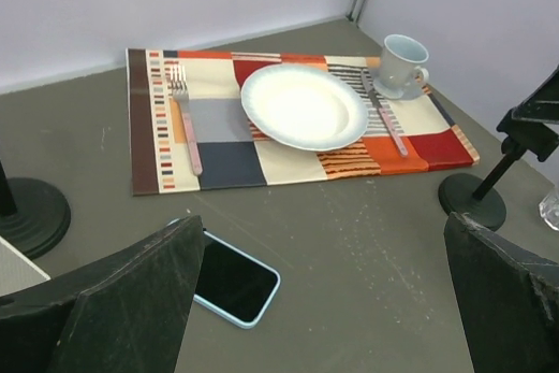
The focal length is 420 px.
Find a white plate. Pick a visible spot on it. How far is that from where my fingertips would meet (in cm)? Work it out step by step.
Where the fingertips would meet: pixel (322, 225), depth ≈ 14.9 cm
White plate: pixel (300, 105), depth ≈ 69.8 cm
Ahead = object depth - fingertip depth = 69.8 - 14.9 = 54.9 cm
Right of the fingertips ≈ -3.2 cm
Down from the fingertips ≈ -12.8 cm
Total distance = √(ahead² + right² + down²) = √(54.9² + (-3.2)² + (-12.8)²) = 56.5 cm
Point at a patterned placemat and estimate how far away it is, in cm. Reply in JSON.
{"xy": [239, 155], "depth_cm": 61.6}
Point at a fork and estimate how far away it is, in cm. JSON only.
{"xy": [179, 89], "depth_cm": 67.2}
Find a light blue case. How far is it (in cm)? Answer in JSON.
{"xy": [251, 324], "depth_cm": 45.1}
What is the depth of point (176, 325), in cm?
12.3
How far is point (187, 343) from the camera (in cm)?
42.9
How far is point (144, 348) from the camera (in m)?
0.102
